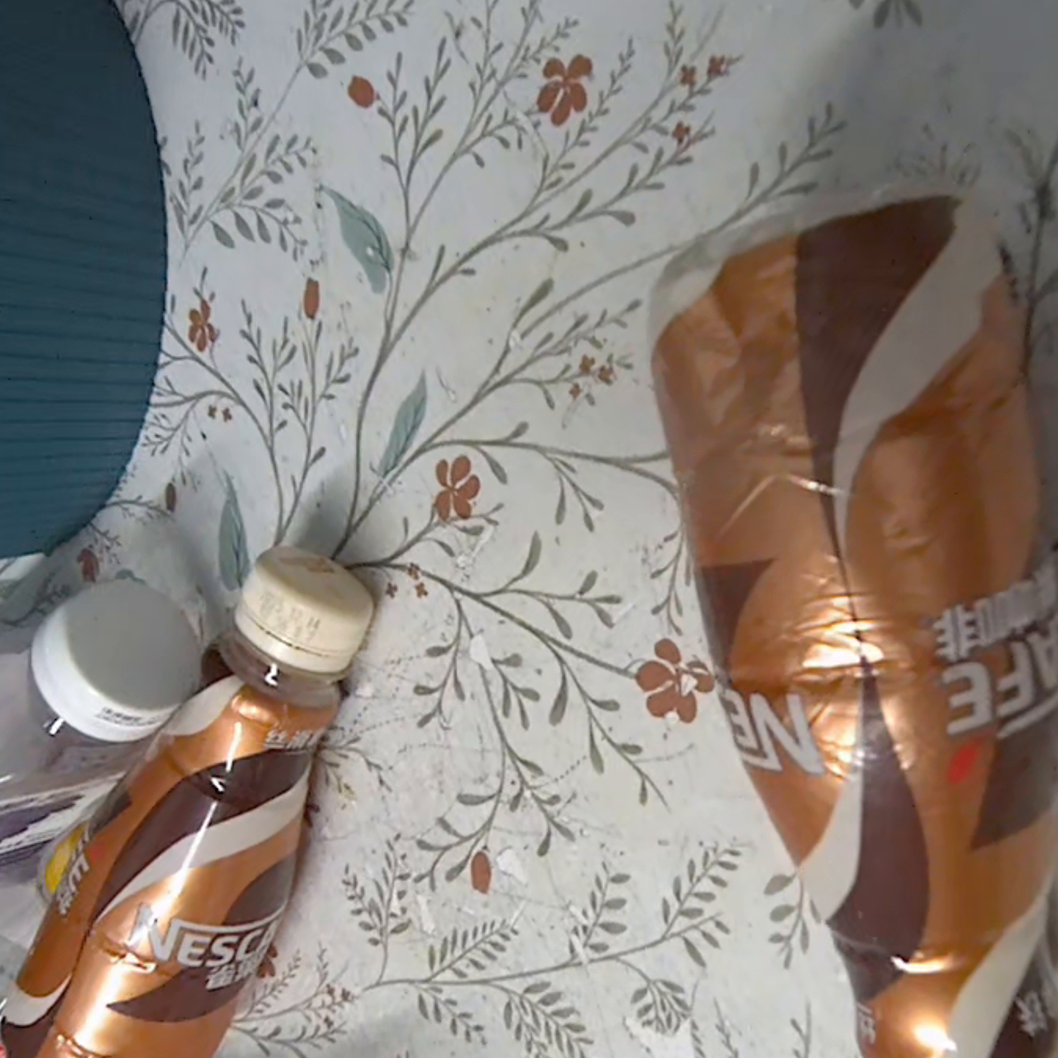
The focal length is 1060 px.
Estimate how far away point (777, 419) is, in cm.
15.4
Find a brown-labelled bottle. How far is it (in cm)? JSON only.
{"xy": [168, 892], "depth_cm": 27.4}
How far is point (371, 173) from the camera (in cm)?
26.8
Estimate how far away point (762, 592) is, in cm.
16.2
